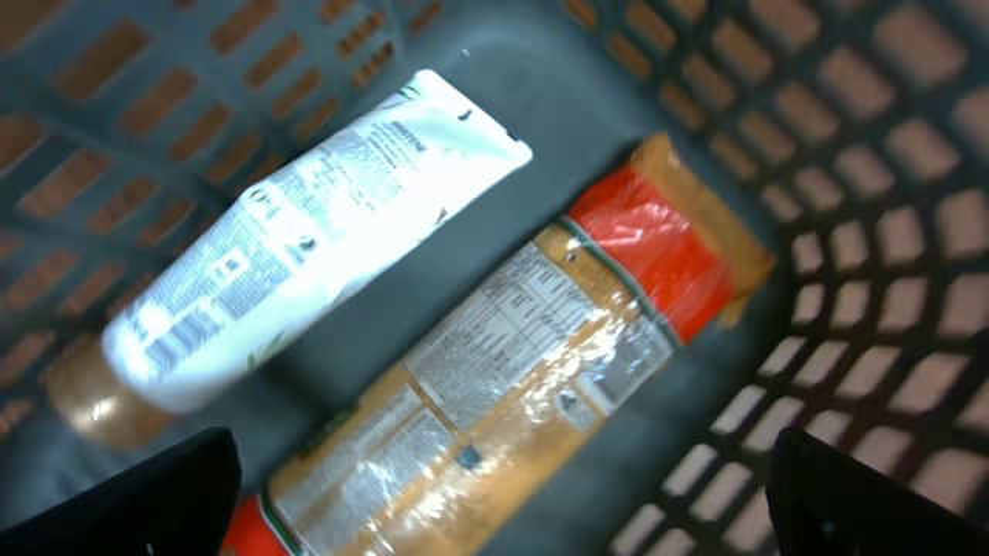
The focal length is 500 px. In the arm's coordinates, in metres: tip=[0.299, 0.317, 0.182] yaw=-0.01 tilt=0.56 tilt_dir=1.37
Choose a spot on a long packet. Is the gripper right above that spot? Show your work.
Long packet: pixel (479, 414)
Spot straight below the gripper: (460, 383)
Offset right in the picture: about 0.008 m
Offset up in the picture: about -0.013 m
Picture right, in the arm's axes = (cos(yaw), sin(yaw)) = (cos(-0.01), sin(-0.01)) = (1.000, -0.010)
Picture up, in the arm's axes = (-sin(yaw), cos(yaw)) = (0.010, 1.000)
Move = offset right * picture right + offset up * picture up = 0.008 * (1.000, -0.010) + (-0.013) * (0.010, 1.000) = (0.008, -0.013) m
Target = tip + move = (0.299, 0.317) + (0.008, -0.013) = (0.307, 0.304) m
Length of the move = sqrt(0.008^2 + (-0.013)^2) = 0.015 m
Lined up (within 0.02 m)? 0.015 < 0.02, so yes
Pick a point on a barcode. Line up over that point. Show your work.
Barcode: pixel (197, 326)
Spot straight below the gripper: (460, 383)
Offset right in the picture: about -0.102 m
Offset up in the picture: about 0.024 m
Picture right, in the arm's axes = (cos(yaw), sin(yaw)) = (cos(-0.01), sin(-0.01)) = (1.000, -0.010)
Picture up, in the arm's axes = (-sin(yaw), cos(yaw)) = (0.010, 1.000)
Move = offset right * picture right + offset up * picture up = -0.102 * (1.000, -0.010) + 0.024 * (0.010, 1.000) = (-0.102, 0.025) m
Target = tip + move = (0.299, 0.317) + (-0.102, 0.025) = (0.197, 0.342) m
Length of the move = sqrt((-0.102)^2 + 0.025^2) = 0.105 m
Already lined up (within 0.02 m)? 0.105 >= 0.02, so no
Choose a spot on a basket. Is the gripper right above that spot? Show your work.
Basket: pixel (815, 98)
Spot straight below the gripper: (460, 383)
Offset right in the picture: about 0.133 m
Offset up in the picture: about 0.115 m
Picture right, in the arm's axes = (cos(yaw), sin(yaw)) = (cos(-0.01), sin(-0.01)) = (1.000, -0.010)
Picture up, in the arm's axes = (-sin(yaw), cos(yaw)) = (0.010, 1.000)
Move = offset right * picture right + offset up * picture up = 0.133 * (1.000, -0.010) + 0.115 * (0.010, 1.000) = (0.134, 0.114) m
Target = tip + move = (0.299, 0.317) + (0.134, 0.114) = (0.433, 0.431) m
Length of the move = sqrt(0.134^2 + 0.114^2) = 0.176 m
Lined up (within 0.02 m)? 0.176 >= 0.02, so no
